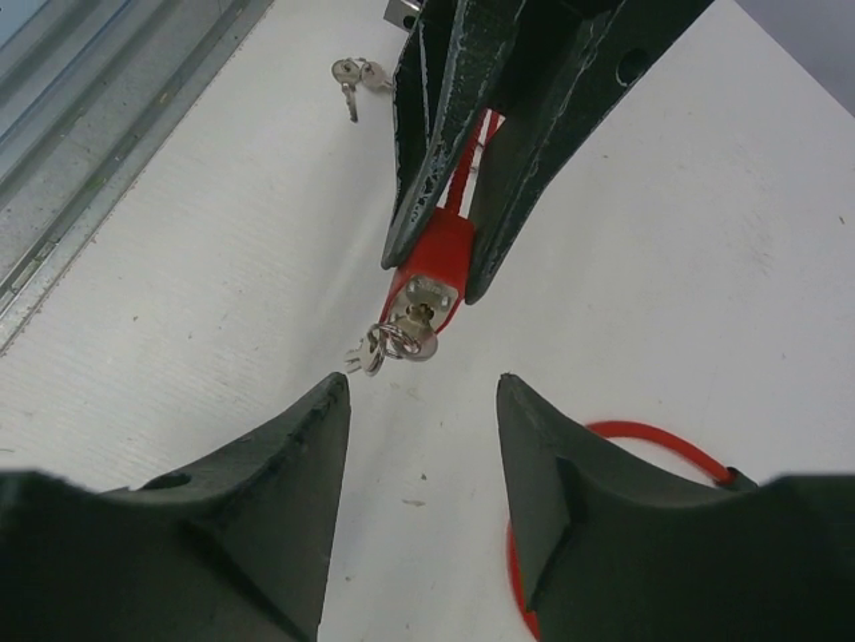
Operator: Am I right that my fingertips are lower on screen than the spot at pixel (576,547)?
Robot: No.
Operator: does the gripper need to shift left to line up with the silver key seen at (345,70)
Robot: Yes.
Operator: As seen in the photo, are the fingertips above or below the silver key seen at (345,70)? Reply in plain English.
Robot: In the photo, the fingertips are below the silver key seen at (345,70).
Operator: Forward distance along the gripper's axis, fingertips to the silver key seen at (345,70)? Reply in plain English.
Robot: For the fingertips to be even with the silver key seen at (345,70), the arm must advance 11.0 in.
